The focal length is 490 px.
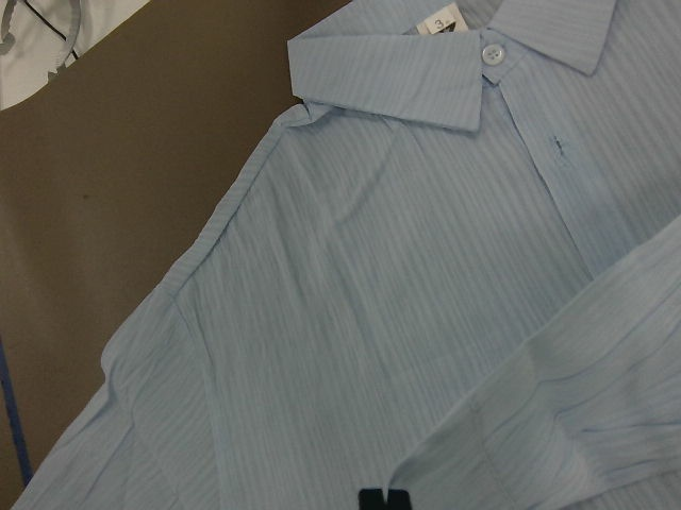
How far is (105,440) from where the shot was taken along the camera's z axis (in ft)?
1.107

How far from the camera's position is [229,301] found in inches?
12.61

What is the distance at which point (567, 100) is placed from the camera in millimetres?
265

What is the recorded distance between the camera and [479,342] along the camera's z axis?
0.855 feet

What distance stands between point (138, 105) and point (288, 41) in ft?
0.425

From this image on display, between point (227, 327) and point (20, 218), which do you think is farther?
point (20, 218)

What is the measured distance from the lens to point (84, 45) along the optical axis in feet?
1.804

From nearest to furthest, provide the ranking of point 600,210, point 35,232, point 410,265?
1. point 600,210
2. point 410,265
3. point 35,232

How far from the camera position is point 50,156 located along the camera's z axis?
39.9 centimetres

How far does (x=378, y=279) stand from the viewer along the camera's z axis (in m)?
0.287

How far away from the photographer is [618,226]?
246 millimetres

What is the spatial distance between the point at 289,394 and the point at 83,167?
0.246 meters

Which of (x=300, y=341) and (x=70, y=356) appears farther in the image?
(x=70, y=356)

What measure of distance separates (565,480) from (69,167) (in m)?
0.398

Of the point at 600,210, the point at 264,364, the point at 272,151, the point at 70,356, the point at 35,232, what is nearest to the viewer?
the point at 600,210

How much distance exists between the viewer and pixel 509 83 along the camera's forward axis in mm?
277

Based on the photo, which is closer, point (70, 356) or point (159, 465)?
point (159, 465)

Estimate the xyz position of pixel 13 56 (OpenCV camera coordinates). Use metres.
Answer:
(-0.400, -0.240, 0.595)

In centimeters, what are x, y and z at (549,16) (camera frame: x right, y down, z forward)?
(11.5, -13.2, 27.3)

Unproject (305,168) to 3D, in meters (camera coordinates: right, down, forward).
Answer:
(-0.023, -0.055, 0.315)

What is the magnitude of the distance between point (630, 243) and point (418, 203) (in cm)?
11.0

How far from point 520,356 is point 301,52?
234 mm

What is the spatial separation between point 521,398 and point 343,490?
0.383 feet
